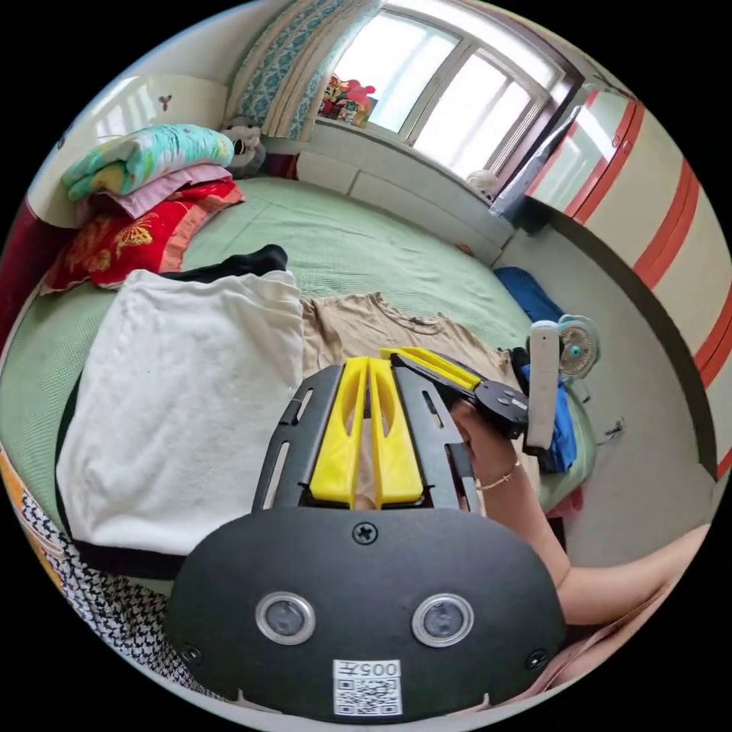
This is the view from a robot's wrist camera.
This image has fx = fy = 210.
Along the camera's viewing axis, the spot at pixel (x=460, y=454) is 0.073 meters out.
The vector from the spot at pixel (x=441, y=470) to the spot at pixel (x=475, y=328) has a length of 0.801 meters.
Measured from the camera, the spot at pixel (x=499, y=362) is 0.666 meters away.
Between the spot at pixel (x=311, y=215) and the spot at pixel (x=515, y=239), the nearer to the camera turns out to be the spot at pixel (x=311, y=215).
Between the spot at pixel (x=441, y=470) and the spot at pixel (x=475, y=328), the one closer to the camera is the spot at pixel (x=441, y=470).
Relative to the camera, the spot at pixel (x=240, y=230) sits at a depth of 0.536 meters.
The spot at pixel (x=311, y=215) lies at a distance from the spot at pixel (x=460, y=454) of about 1.062 meters.
